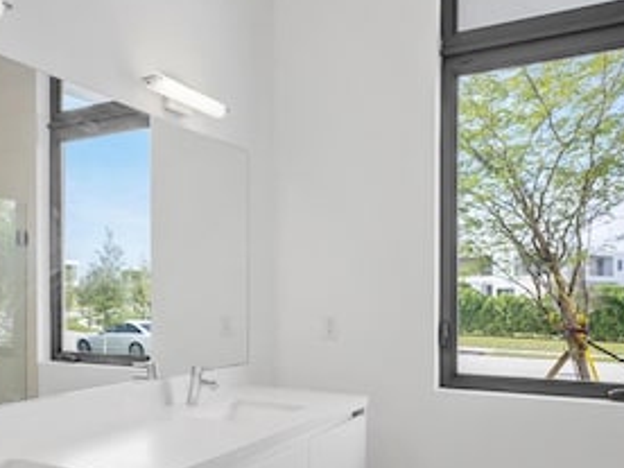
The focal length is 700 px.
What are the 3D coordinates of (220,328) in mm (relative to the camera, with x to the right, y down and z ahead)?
(-379, 387, 2797)

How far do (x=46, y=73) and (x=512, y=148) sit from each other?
1881 millimetres

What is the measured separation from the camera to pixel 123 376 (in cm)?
218

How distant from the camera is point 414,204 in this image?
301 cm

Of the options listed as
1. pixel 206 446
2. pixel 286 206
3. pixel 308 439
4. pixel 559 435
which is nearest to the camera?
pixel 206 446

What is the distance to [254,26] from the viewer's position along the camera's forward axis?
3.21m

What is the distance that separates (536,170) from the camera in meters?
2.98

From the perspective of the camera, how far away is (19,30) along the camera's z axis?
1.85 meters

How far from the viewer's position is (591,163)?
2908 mm

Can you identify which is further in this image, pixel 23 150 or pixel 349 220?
pixel 349 220

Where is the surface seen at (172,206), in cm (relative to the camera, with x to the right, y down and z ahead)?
(-52, -10, 255)

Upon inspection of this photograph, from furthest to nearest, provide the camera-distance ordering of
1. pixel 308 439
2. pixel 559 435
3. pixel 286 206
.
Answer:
pixel 286 206 → pixel 559 435 → pixel 308 439

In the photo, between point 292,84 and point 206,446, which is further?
point 292,84

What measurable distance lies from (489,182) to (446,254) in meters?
0.33

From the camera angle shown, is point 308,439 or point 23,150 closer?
point 23,150

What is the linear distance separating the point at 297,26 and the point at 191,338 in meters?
1.55

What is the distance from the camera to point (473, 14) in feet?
10.4

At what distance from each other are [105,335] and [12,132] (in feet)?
2.27

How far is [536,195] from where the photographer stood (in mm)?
2971

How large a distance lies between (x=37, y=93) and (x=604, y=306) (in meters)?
2.17

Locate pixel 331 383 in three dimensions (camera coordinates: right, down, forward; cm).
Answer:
(7, 66, 308)

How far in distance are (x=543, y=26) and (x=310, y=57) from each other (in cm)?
92

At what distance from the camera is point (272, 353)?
3.20m
